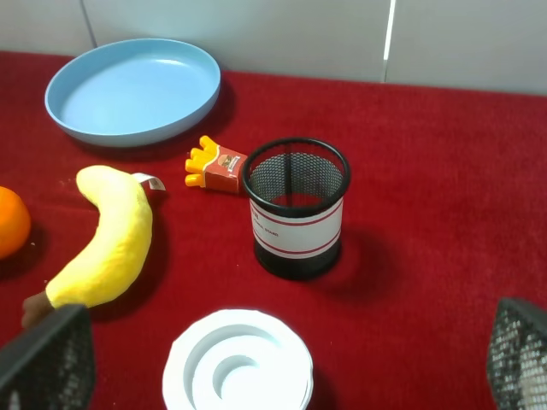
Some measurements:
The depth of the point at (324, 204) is 393 millimetres.
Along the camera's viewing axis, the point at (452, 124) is 606 millimetres out.
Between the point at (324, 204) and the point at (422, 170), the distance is 204 millimetres.
